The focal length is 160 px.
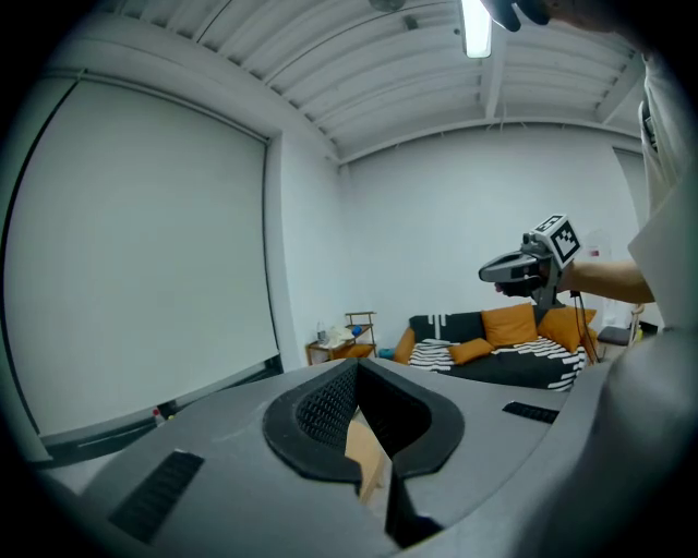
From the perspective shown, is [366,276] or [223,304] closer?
[223,304]

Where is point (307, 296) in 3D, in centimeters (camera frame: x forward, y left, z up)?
(129.8, 36.6, -15.9)

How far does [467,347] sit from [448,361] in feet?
0.619

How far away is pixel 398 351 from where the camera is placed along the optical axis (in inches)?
48.63

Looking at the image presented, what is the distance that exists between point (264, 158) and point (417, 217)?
1.649 m

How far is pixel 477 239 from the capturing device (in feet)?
4.688

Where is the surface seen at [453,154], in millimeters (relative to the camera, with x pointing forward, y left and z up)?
(1433, -1129, 1386)

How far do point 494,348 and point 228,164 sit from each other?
8.774 ft

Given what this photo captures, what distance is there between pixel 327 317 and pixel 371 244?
3.250 feet

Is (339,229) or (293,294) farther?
(339,229)

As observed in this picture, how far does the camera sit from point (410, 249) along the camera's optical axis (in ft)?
5.715

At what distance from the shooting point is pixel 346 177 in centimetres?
201.0

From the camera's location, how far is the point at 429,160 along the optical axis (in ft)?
5.130

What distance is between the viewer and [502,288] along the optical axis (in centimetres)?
26.9

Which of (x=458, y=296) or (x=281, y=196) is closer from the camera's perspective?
(x=281, y=196)

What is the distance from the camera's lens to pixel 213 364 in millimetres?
756

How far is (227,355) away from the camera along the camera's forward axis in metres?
0.850
